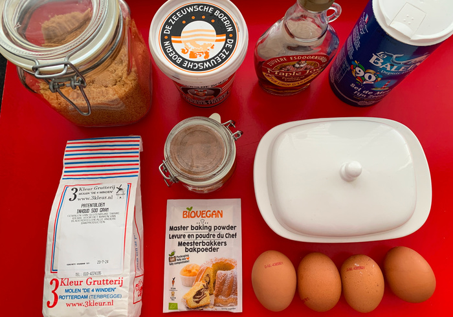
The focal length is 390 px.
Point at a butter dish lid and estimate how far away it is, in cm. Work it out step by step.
Location: (342, 180)
Opposite edges: (254, 177), (430, 184)
Apparent size = sqrt((430 - 254)^2 + (184 - 177)^2) = 176 px
Real size ≈ 16.2 cm
Distance from the camera = focal length * real size / apparent size = 390 * 16.2 / 176 = 35.9 cm
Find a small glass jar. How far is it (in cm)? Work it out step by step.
Location: (200, 153)
Opposite edges: (168, 185), (233, 121)
Apparent size = sqrt((233 - 168)^2 + (185 - 121)^2) = 91 px
Real size ≈ 8.8 cm
Distance from the camera = focal length * real size / apparent size = 390 * 8.8 / 91 = 37.7 cm
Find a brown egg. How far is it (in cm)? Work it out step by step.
Location: (274, 280)
Opposite edges: (270, 250), (277, 310)
Apparent size = sqrt((277 - 270)^2 + (310 - 250)^2) = 60 px
Real size ≈ 5.6 cm
Distance from the camera = focal length * real size / apparent size = 390 * 5.6 / 60 = 36.4 cm
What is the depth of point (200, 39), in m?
0.35
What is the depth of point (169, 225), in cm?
40.6
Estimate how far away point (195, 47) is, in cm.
35.0
